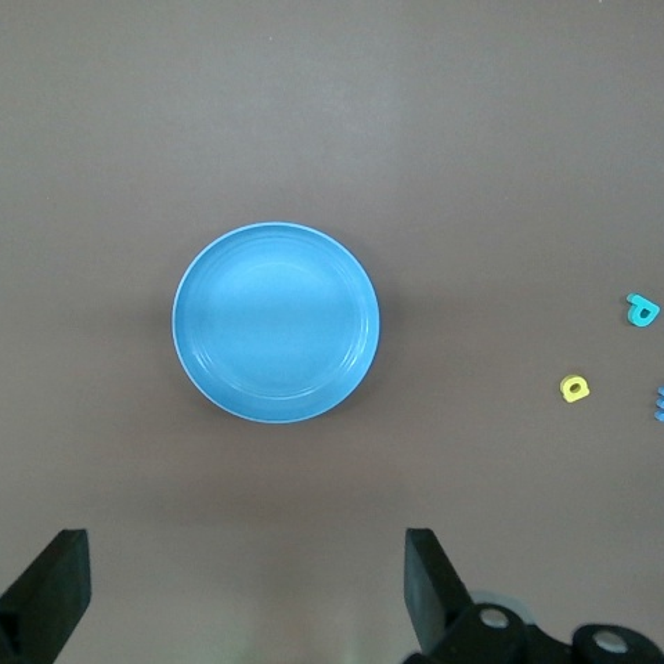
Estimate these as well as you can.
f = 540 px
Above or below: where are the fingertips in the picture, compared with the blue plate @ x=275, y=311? Below.
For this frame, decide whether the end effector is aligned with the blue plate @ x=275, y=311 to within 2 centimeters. no
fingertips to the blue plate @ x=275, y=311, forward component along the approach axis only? Roughly 14.5 inches.
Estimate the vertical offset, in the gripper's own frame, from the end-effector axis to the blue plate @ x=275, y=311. Up: 2.2 inches.
